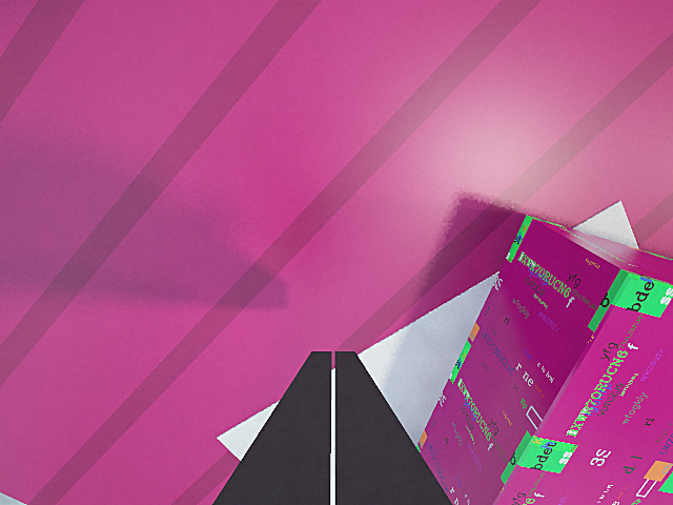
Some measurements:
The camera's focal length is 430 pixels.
Input: What distance separates the box @ <563, 380> from the camera? Answer in a sentence.
Output: That's 13.1 cm.
Input: What distance separates pixel <43, 199> from the camera? Answer in a sentence.
Output: That's 15.5 cm.
Input: What distance separates pixel <66, 76> from the camera? Answer in a sentence.
Output: That's 14.1 cm.
Input: What distance separates pixel <175, 460> from the camera? Answer in a sentence.
Output: That's 20.4 cm.
Input: What distance separates pixel <55, 264> from the camera? Answer in a sentence.
Output: That's 16.4 cm.
